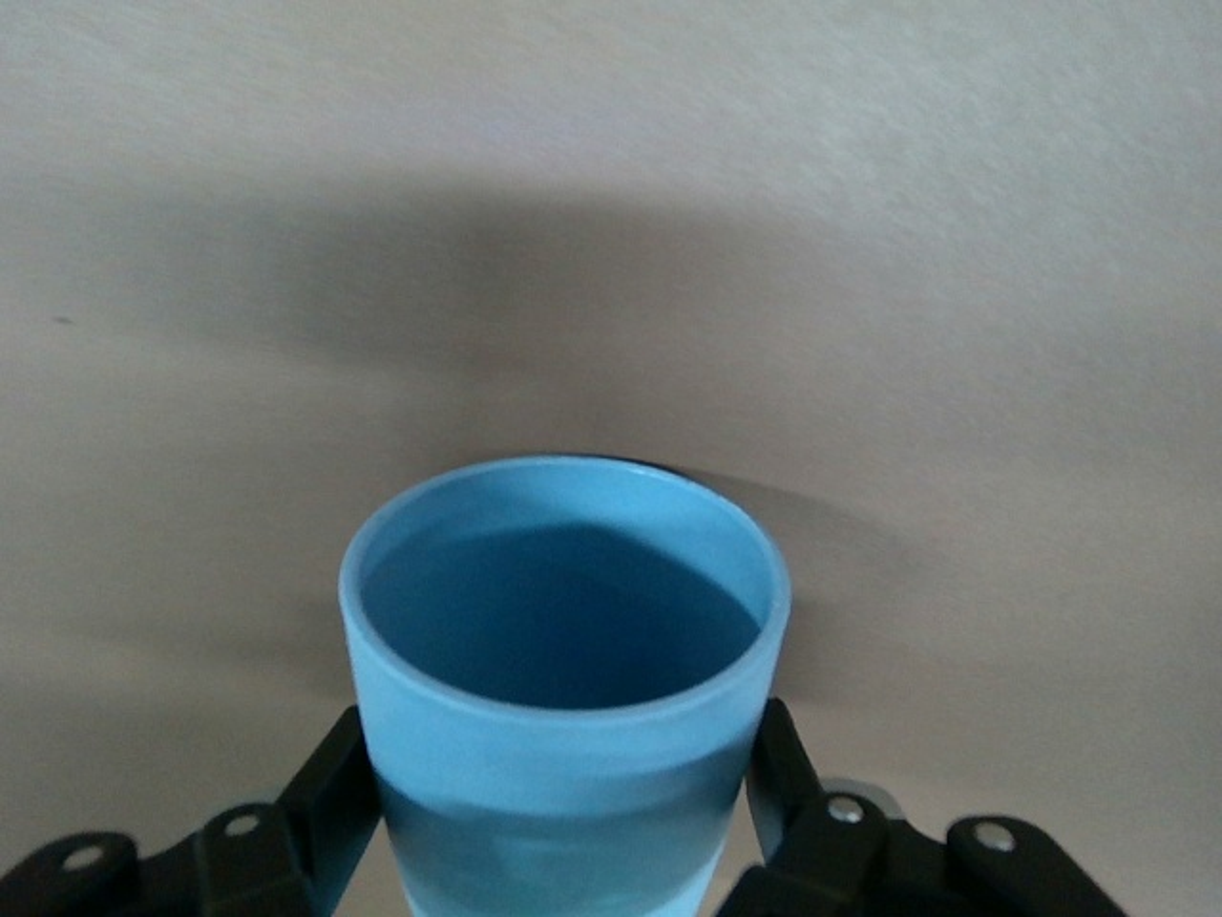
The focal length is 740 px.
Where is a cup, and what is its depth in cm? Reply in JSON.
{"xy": [566, 619], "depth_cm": 17.2}
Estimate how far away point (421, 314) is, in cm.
15.4
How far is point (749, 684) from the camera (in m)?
0.117
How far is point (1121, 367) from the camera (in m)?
0.145
